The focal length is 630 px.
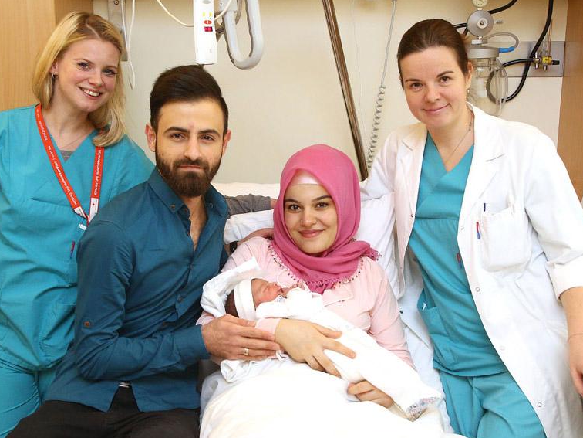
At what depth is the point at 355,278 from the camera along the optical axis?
6.33 ft

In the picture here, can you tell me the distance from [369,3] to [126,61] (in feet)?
3.58

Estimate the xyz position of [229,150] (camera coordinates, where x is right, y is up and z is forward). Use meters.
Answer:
(-0.29, 0.32, 2.95)

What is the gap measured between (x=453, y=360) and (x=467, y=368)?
5cm

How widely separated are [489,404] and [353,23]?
1770mm

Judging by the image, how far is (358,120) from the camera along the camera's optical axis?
9.49 feet

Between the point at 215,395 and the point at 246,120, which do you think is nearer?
the point at 215,395

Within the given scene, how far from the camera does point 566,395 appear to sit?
5.61 feet

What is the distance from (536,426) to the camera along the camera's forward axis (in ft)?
5.50

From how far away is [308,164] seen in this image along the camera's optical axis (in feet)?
6.29

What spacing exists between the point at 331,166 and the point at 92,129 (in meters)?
0.80

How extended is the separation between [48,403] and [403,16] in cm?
214

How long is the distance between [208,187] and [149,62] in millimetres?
1280

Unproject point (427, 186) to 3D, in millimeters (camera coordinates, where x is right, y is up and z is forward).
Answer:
(420, 100, 1957)

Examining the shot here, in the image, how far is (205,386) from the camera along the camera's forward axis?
1.81 metres

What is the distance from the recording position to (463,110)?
75.3 inches

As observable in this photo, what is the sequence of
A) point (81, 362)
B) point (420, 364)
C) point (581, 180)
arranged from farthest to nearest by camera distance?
point (581, 180) > point (420, 364) > point (81, 362)

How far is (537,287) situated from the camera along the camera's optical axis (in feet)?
5.93

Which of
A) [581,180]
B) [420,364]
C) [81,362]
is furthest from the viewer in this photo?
[581,180]

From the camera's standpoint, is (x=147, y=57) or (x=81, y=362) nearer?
(x=81, y=362)

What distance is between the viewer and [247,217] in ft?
7.15

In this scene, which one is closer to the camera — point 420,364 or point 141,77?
point 420,364

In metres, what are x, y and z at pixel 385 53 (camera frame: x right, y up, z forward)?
(0.42, 0.74, 2.84)
